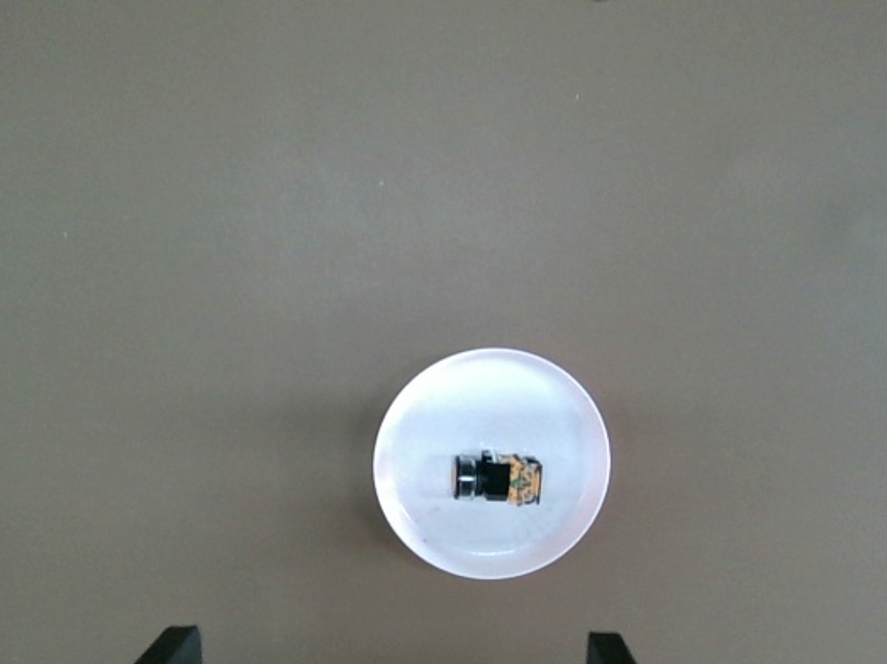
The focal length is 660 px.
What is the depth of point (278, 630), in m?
0.547
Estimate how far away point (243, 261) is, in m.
0.501
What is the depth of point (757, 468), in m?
0.542
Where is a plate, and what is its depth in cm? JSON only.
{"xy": [494, 398], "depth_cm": 52.1}
